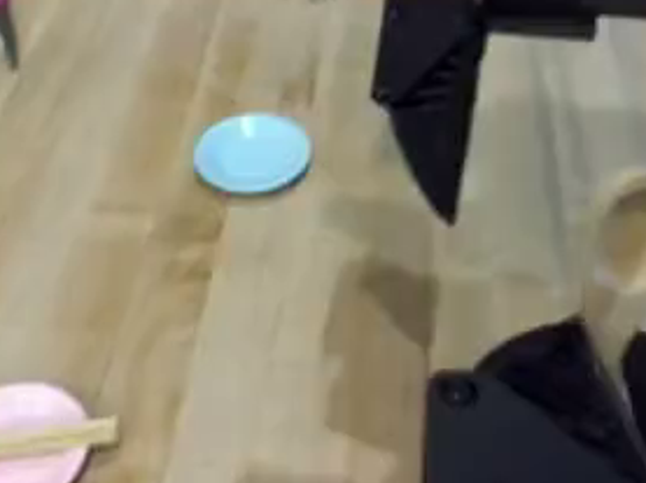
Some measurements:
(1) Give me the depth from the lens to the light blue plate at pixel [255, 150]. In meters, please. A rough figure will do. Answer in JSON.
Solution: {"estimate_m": 0.60}
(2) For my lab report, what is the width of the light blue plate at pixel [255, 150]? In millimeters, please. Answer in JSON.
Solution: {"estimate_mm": 79}
